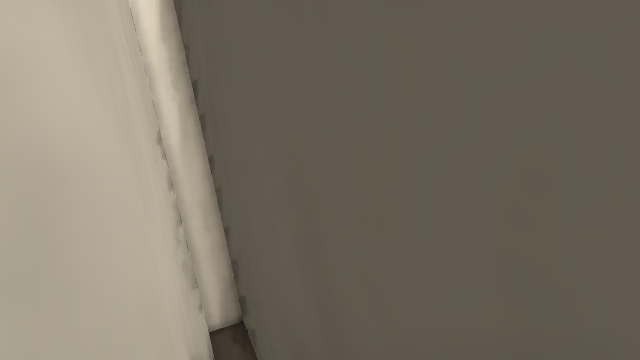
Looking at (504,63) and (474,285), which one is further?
(474,285)

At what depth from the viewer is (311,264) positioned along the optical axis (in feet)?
1.533

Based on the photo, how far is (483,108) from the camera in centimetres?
16.2

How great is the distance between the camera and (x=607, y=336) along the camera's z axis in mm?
133

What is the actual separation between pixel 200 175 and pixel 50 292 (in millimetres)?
1545

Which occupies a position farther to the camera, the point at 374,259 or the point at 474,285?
the point at 374,259

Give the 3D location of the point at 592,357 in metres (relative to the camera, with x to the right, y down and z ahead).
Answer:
(0.095, 0.062, 0.140)

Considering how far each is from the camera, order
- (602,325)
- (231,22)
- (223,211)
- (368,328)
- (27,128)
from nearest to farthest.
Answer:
(27,128) < (602,325) < (368,328) < (231,22) < (223,211)

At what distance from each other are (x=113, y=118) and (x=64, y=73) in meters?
0.116

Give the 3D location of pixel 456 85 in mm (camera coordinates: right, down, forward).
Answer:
(59, -41, 174)

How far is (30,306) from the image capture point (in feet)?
0.247

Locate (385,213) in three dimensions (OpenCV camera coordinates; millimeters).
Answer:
(43, 22, 263)

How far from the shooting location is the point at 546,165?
0.140 m

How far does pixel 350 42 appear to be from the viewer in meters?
0.256

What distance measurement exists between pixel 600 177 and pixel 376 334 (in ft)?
0.792

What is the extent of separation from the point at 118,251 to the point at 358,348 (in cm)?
26.9

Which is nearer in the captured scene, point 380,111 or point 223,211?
point 380,111

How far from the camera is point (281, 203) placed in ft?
1.783

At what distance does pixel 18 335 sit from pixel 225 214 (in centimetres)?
137.0

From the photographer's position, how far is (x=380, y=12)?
216 millimetres

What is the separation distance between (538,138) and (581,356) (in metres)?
0.080

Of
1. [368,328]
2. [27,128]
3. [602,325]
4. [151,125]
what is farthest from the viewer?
[151,125]

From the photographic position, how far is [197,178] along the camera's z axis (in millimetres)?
1573
